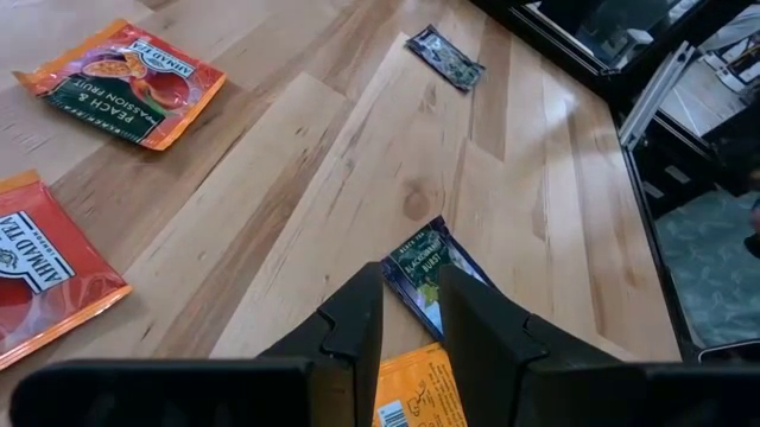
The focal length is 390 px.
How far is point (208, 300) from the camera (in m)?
0.159
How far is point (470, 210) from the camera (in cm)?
27.5
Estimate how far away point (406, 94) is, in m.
0.319
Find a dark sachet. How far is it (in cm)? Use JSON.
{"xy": [463, 71], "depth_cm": 38.6}
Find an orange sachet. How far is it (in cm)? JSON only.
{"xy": [62, 285], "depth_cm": 13.4}
